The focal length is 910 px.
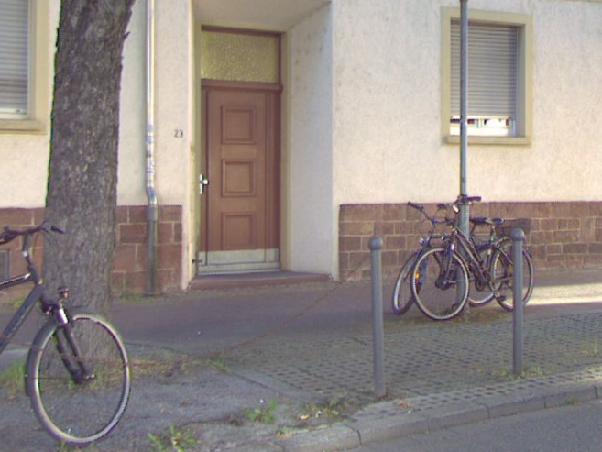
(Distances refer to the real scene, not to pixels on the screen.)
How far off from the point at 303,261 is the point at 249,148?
5.09ft

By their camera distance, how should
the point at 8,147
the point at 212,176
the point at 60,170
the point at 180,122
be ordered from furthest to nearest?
the point at 212,176 → the point at 180,122 → the point at 8,147 → the point at 60,170

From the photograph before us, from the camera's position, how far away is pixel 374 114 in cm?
1164

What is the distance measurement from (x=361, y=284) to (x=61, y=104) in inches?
215

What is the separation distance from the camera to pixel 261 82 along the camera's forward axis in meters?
11.6

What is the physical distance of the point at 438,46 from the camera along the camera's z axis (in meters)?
12.0

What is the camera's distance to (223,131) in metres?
11.5

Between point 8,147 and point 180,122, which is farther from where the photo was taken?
point 180,122

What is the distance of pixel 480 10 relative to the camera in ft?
40.1

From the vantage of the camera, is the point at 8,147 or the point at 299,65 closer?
the point at 8,147

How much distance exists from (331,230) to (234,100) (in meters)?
2.01

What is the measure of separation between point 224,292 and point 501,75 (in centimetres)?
509

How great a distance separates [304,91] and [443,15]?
2163 mm

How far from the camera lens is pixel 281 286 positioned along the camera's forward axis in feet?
35.3

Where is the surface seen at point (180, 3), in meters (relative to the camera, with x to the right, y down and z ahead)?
(-1.39, -2.47, 10.37)

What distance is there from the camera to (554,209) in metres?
12.8

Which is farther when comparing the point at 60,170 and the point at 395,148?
the point at 395,148

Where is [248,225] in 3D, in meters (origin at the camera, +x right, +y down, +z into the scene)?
(-0.66, -0.02, 11.74)

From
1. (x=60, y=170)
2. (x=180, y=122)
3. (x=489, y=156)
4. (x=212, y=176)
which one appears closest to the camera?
(x=60, y=170)

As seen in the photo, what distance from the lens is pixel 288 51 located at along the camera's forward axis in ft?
38.3

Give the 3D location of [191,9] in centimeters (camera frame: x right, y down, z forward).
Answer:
(-128, -243, 1051)

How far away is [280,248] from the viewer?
11.9 meters

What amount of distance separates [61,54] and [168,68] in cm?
419
